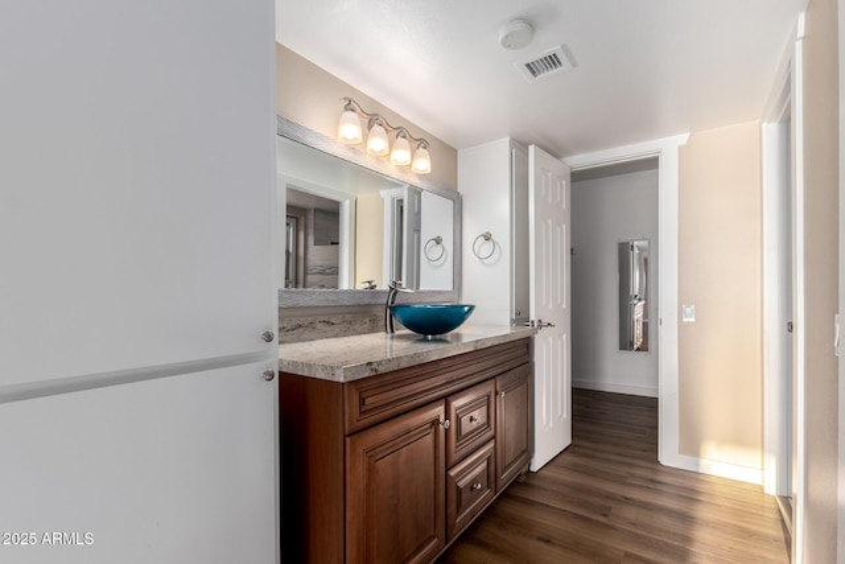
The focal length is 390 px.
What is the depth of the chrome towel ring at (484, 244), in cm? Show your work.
Edge pixels: (485, 231), (484, 261)
Real size ~ 20.1 cm
Size in the image = sqrt((485 - 484)**2 + (261 - 231)**2) = 30 px
Depth = focal length * real size / size in the image = 390 * 20.1 / 30 = 261.3 cm
